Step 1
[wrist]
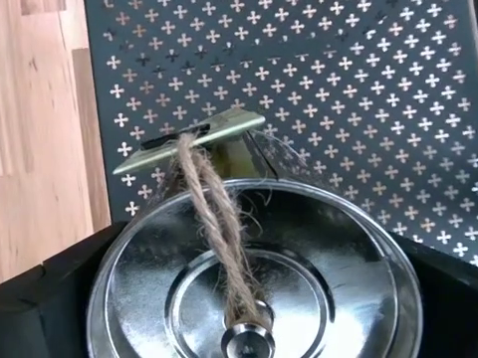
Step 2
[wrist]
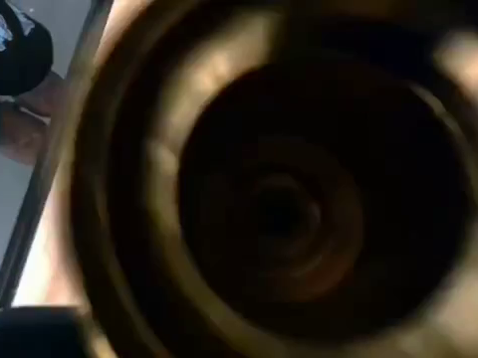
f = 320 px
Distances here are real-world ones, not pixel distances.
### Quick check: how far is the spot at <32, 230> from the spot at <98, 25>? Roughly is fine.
around 18cm

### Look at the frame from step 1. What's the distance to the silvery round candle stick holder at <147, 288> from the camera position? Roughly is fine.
around 8cm

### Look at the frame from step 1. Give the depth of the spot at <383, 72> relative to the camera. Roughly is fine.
around 19cm

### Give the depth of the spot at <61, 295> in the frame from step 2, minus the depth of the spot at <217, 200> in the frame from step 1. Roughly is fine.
15cm

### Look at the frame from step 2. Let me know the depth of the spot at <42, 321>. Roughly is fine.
around 3cm

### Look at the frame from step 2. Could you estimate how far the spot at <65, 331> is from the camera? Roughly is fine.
around 3cm

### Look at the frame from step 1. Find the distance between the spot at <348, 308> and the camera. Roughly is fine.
around 8cm

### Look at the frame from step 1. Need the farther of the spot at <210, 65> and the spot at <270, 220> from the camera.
the spot at <210, 65>

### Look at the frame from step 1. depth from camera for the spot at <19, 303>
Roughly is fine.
around 5cm

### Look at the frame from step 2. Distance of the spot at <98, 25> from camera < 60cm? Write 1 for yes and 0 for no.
1

